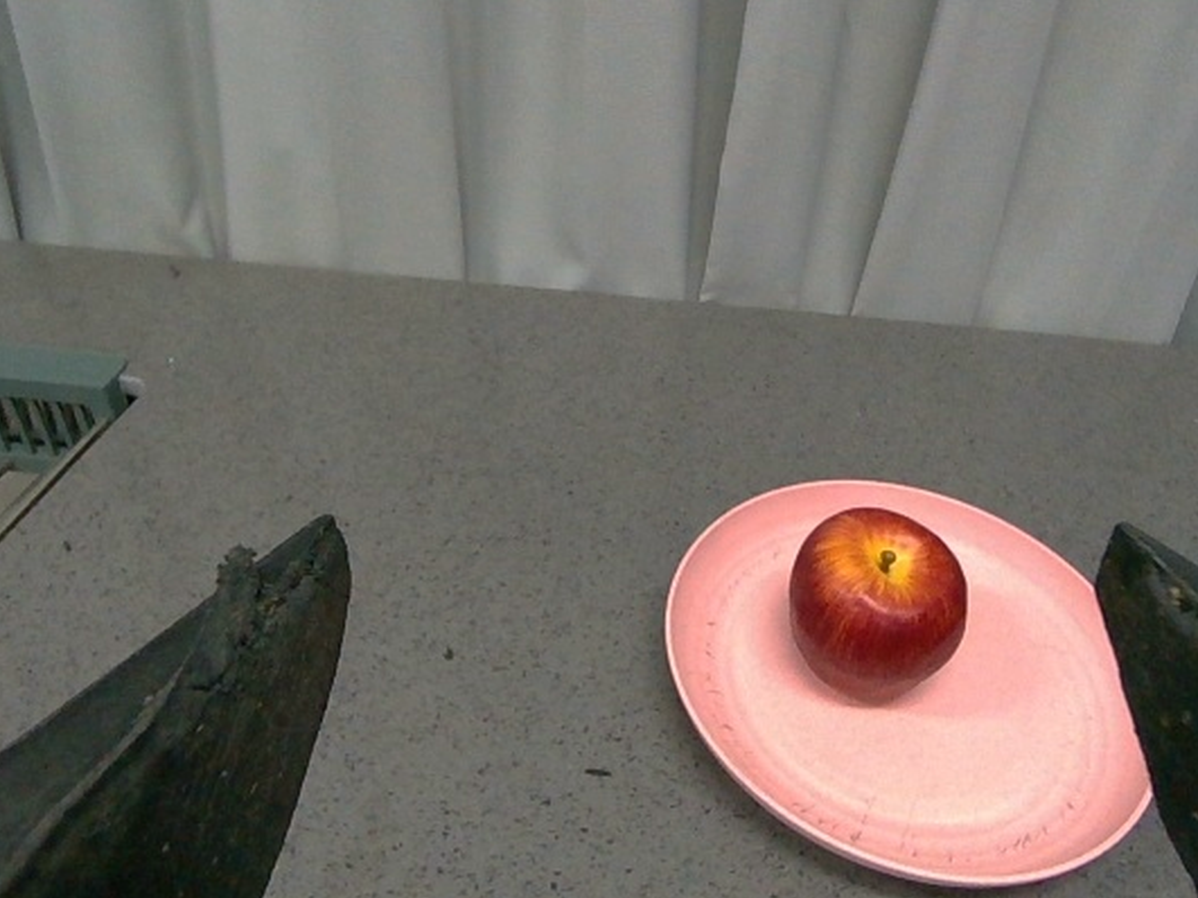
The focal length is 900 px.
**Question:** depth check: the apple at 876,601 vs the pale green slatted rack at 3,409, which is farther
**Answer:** pale green slatted rack

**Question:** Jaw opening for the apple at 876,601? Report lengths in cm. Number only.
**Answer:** 7.6

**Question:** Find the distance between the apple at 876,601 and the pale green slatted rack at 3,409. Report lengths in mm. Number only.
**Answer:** 611

